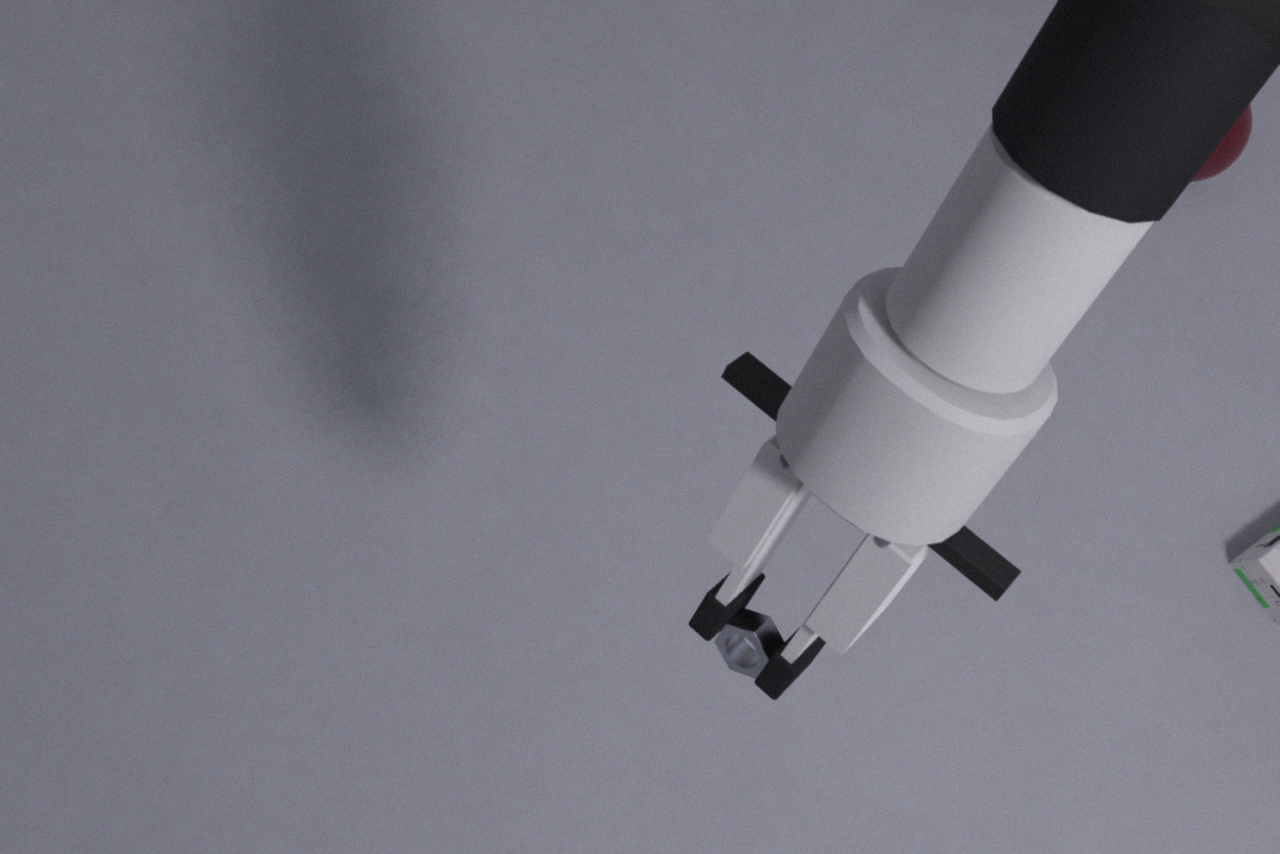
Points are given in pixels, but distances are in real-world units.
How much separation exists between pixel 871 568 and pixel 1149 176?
141 mm

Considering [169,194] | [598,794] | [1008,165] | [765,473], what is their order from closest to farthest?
[1008,165], [765,473], [598,794], [169,194]

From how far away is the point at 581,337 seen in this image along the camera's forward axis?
2.685 feet

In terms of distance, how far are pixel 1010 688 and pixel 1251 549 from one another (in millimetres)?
161

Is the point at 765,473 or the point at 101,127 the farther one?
the point at 101,127

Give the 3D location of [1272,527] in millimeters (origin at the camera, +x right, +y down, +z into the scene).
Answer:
(369, 59, 802)

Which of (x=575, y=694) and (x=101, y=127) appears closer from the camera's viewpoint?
(x=575, y=694)

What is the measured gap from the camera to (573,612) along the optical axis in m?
0.79

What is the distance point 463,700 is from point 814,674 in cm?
20.1

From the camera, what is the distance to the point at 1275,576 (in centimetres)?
75.8

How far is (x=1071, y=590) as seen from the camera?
0.80 metres

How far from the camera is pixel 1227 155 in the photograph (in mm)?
785

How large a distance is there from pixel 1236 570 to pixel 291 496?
0.55 meters

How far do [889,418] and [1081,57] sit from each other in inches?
3.96

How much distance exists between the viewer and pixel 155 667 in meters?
0.79

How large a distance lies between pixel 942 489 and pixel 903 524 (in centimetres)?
1.6

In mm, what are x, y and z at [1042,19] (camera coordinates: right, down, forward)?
(250, -253, 852)

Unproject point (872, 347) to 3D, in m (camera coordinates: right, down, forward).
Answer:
(0.059, -0.020, 0.346)

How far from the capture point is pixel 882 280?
36.7cm

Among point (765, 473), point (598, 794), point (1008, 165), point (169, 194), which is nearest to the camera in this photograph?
point (1008, 165)

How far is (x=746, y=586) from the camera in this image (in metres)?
0.45

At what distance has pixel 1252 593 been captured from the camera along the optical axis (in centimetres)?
79.4
